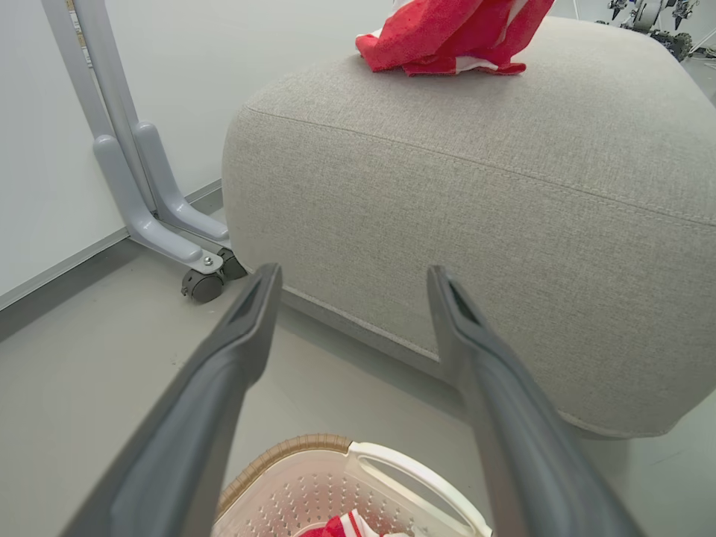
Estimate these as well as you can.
Weighing the point at <183, 76> against the point at <169, 495> for camera distance, the nearer is the point at <169, 495>.
The distance from the camera to the point at <198, 73> is 63 centimetres.
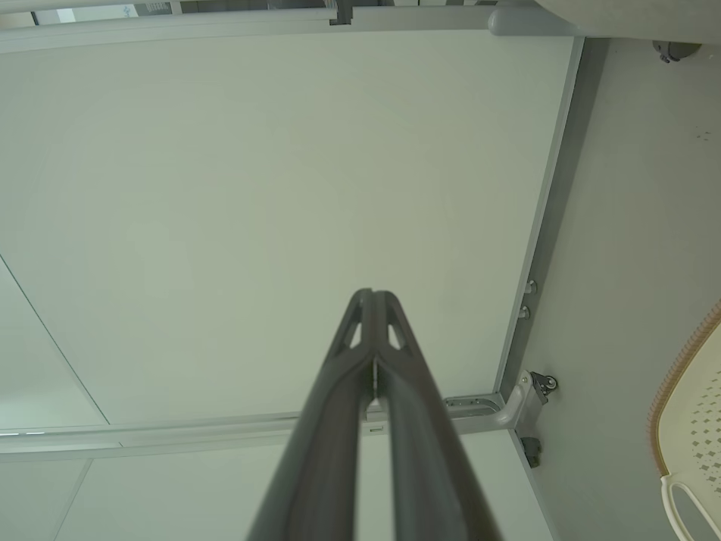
Weighing the point at <479, 401> against the point at <440, 439> for camera distance, the nearer is the point at <440, 439>.
The distance from the camera to the point at <645, 92> is 57 centimetres.
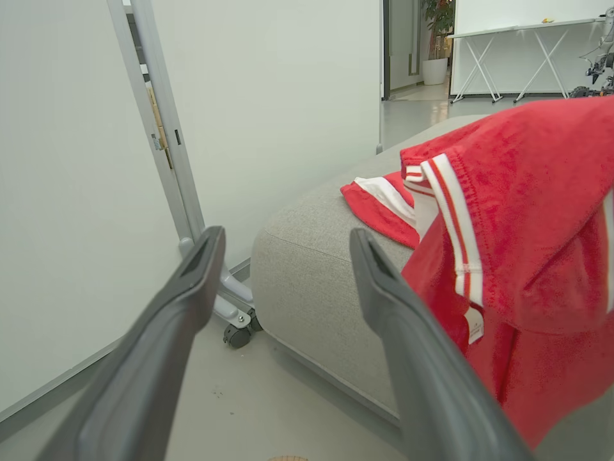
Weighing the point at <554, 17> against the point at <327, 75> for camera distance, the nearer is the point at <327, 75>.
The distance from the camera to the point at <213, 35> is 70 centimetres.
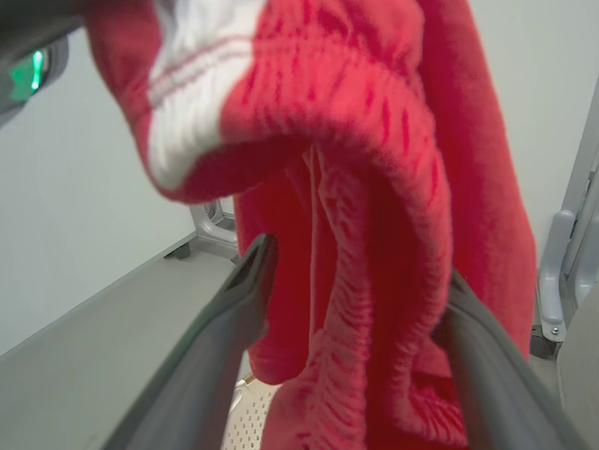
Weighing the point at <227, 255> against the point at <52, 395> for camera distance, the nearer is the point at <52, 395>.
The distance from the camera to the point at <232, 315> is 8 centimetres.
